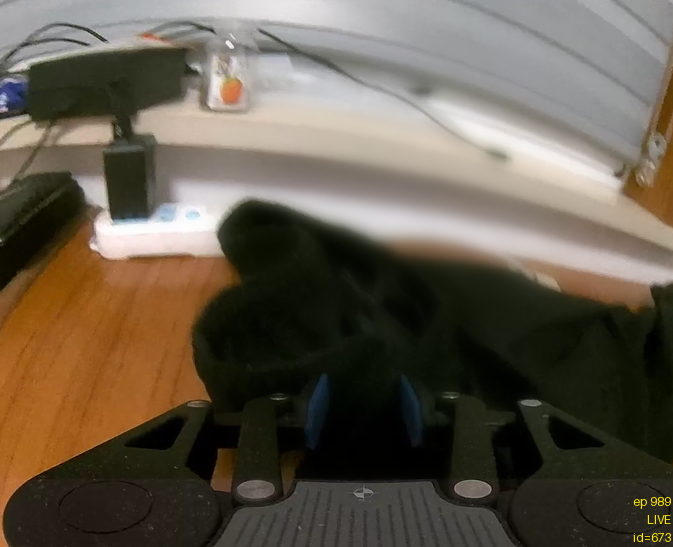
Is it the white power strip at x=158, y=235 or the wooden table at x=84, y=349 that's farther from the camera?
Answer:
the white power strip
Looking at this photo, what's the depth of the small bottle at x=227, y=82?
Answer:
27.7 cm
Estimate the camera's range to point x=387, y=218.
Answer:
39.5 cm
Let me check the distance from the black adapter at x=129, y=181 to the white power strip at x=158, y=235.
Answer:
5.3 cm
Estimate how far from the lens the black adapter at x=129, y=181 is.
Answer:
26.4 cm
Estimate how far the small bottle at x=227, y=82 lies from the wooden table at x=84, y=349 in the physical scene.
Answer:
23.3 cm
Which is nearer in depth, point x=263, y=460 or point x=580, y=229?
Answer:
point x=263, y=460
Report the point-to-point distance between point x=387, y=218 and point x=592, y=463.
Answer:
35.3 cm
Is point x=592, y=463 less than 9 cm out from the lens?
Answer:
yes
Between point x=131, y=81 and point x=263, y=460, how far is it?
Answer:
30.7 cm
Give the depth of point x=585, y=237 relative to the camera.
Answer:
42.8 cm
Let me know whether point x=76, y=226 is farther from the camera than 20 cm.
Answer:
yes
